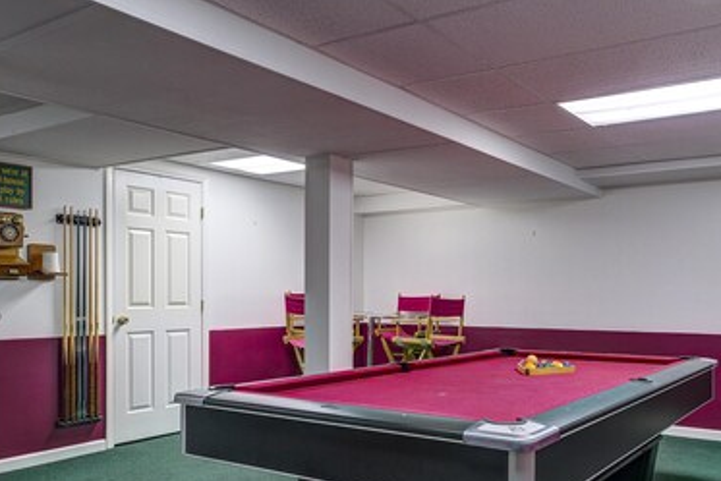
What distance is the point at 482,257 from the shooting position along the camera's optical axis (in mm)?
6960

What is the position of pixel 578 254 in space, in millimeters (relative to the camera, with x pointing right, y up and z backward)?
(2097, -128, -6249)

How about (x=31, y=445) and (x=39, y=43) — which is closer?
(x=39, y=43)

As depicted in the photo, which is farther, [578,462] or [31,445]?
[31,445]

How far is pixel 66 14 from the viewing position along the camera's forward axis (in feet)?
8.26

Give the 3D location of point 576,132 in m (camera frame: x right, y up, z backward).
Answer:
(1.47, 0.73, -4.49)

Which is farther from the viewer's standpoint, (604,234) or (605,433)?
(604,234)

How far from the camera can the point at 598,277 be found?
20.0 ft

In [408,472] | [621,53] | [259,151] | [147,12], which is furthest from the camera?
[259,151]

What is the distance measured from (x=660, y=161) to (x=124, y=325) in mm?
4529

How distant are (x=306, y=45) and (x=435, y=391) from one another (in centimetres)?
167

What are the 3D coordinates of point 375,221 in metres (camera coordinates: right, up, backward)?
(0.20, 0.21, -7.94)

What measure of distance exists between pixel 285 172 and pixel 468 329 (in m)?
2.44

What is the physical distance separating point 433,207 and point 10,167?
391cm

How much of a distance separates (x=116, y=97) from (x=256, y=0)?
1085 millimetres

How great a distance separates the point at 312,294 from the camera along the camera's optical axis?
4561 mm

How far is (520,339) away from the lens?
6521 millimetres

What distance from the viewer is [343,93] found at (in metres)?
3.35

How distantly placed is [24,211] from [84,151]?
649 millimetres

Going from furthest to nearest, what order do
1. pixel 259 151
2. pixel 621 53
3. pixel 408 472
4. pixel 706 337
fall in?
1. pixel 706 337
2. pixel 259 151
3. pixel 621 53
4. pixel 408 472

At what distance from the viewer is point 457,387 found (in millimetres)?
3159

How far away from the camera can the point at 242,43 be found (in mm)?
2876

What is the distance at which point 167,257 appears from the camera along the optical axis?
5.99 meters
